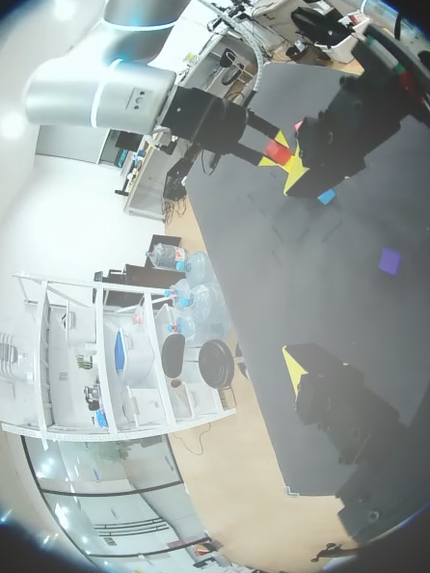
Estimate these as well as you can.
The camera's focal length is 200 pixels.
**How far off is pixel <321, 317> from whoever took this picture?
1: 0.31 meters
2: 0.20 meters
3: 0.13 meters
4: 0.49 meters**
1

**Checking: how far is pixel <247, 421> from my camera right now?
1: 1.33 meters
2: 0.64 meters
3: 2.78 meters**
1

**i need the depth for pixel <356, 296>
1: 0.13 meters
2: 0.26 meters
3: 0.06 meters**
2

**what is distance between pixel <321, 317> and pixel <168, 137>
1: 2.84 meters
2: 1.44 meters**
1

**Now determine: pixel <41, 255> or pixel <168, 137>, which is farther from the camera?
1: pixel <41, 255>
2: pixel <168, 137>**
2

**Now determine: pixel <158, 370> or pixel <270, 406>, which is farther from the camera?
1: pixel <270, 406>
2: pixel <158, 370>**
2

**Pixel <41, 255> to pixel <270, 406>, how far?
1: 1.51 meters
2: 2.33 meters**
2

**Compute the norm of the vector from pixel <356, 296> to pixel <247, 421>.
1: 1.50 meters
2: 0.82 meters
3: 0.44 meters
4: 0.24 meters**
1

